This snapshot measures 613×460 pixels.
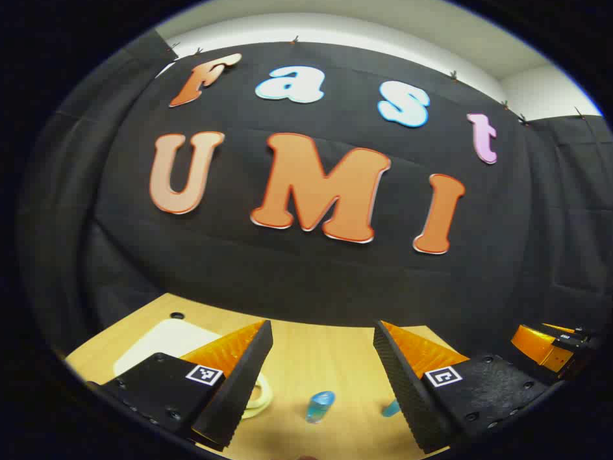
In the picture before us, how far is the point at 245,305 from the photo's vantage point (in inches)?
26.12

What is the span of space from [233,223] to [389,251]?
0.47m

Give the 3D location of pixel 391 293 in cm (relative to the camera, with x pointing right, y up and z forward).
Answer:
(26.8, -22.9, 59.1)

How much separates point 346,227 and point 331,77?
23.39 inches

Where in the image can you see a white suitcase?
(160, 344)

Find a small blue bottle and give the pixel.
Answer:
(320, 406)

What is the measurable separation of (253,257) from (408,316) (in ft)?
1.84

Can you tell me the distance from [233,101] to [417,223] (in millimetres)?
741

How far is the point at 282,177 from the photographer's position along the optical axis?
55.0cm

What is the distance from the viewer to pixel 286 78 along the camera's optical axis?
541 mm

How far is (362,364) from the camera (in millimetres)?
456

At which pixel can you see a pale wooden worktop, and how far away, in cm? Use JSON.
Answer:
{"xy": [312, 347], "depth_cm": 56.1}

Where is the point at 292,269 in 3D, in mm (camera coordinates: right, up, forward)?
(-44, -139, 625)

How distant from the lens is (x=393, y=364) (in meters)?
0.09

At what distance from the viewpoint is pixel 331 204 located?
0.56 m

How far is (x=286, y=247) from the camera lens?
597 millimetres

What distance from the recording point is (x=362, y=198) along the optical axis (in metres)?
0.55
